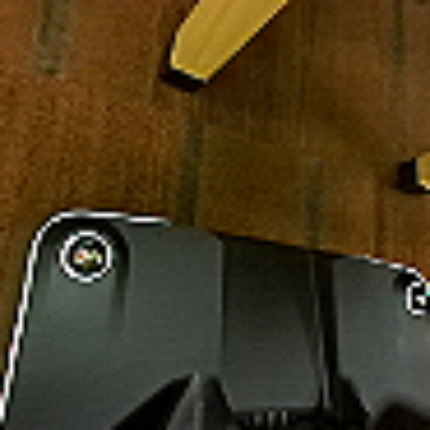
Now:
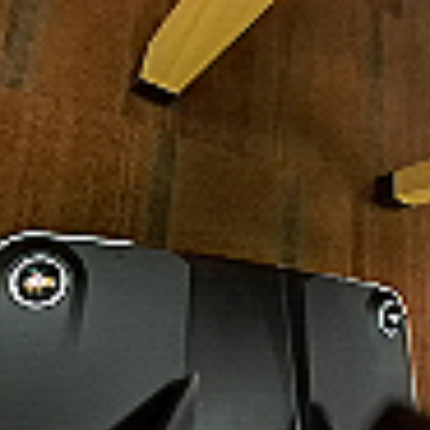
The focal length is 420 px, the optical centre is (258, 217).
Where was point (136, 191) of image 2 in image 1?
[166, 177]
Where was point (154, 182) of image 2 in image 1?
[183, 168]
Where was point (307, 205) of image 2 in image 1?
[330, 191]
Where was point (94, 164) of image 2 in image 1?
[126, 150]
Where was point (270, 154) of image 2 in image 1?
[294, 141]
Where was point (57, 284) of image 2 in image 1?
[104, 260]
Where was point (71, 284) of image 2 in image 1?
[118, 259]
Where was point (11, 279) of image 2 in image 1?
[62, 253]
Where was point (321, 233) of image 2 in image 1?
[344, 218]
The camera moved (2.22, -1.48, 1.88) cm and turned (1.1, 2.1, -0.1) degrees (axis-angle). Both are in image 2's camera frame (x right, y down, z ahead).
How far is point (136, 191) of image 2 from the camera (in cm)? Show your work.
Match in image 1: (166, 177)
Lens distortion: small
Without the rotation = (166, 177) rotated by (-1.1, -2.1, 0.1) degrees = (150, 185)
Shift in x = 150 - 136 = 14 px
Pixels from centre = 150 - 258 = -108 px
Depth = (focal length · move right - pixels from centre · move ahead) / shift = (420 · 2.22 - (-108) · 1.88) / 14 = (932.4 - (-203.04)) / 14 = 1135.44 / 14 = 81.1 cm
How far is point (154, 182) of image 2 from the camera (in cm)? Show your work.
Match in image 1: (183, 168)
Lens distortion: small
Without the rotation = (183, 168) rotated by (-1.1, -2.1, 0.1) degrees = (167, 176)
Shift in x = 167 - 154 = 13 px
Pixels from centre = 167 - 258 = -91 px
Depth = (focal length · move right - pixels from centre · move ahead) / shift = (420 · 2.22 - (-91) · 1.88) / 13 = (932.4 - (-171.08)) / 13 = 1103.48 / 13 = 84.9 cm
